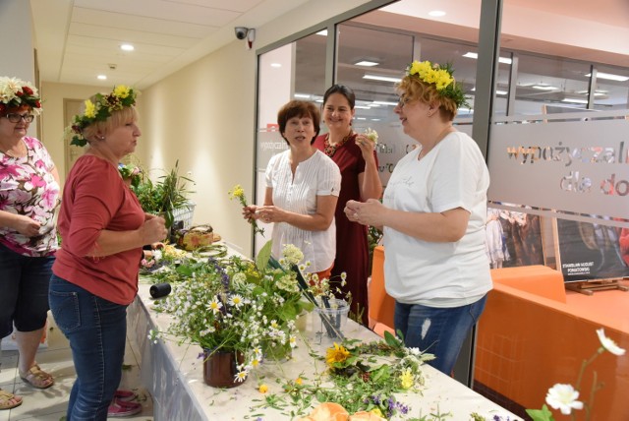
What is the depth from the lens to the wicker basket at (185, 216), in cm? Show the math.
Opposite edges: (186, 203), (186, 228)
Physical size parallel to the image plane ≈ 16.6 cm
Apparent size = 228 − 203 = 25 px
Focal length ≈ 480 px
Distance = focal length × physical size ÷ apparent size = 480 × 16.6 ÷ 25 = 318.7 cm
